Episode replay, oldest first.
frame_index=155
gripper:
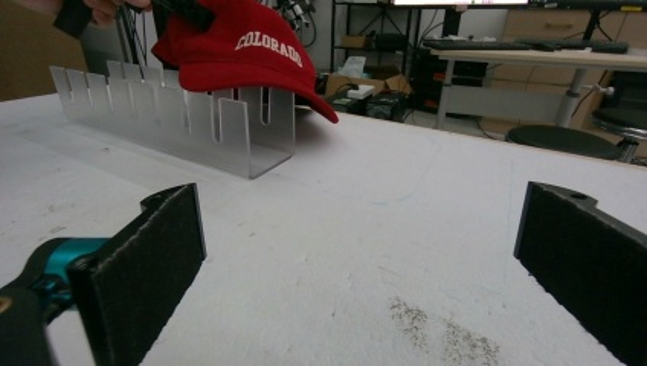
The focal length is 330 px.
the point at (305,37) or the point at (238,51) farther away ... The point at (305,37).
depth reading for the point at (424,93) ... 2.8m.
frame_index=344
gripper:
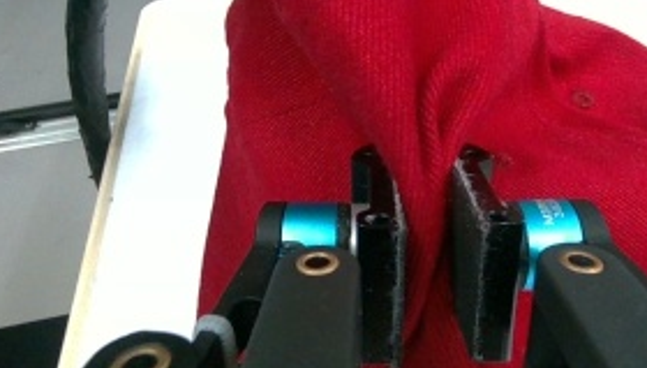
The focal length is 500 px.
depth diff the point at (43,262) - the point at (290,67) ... 1.1m.
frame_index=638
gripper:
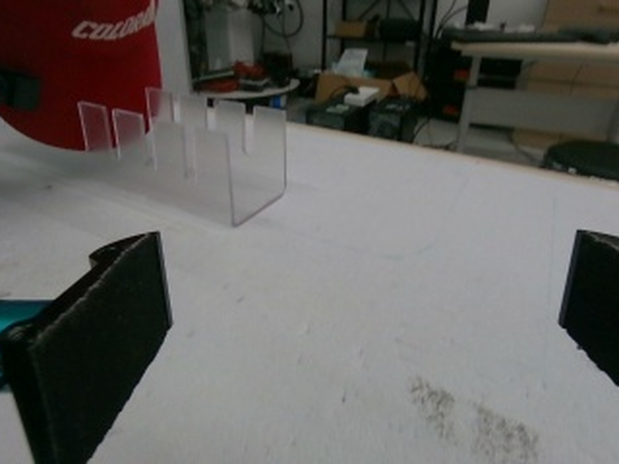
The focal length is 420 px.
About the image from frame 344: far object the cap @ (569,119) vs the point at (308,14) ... The cap @ (569,119).
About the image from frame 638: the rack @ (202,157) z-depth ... 0.3m.
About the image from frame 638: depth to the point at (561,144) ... 1.1m.
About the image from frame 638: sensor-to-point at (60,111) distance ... 0.3m.
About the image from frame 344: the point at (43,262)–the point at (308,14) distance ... 1.3m.
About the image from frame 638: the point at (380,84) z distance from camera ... 2.5m.
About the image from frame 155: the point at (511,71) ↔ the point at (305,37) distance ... 2.1m.
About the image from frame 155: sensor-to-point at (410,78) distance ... 2.8m.
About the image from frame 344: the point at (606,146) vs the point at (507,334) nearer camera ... The point at (507,334).
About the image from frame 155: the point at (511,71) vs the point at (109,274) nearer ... The point at (109,274).
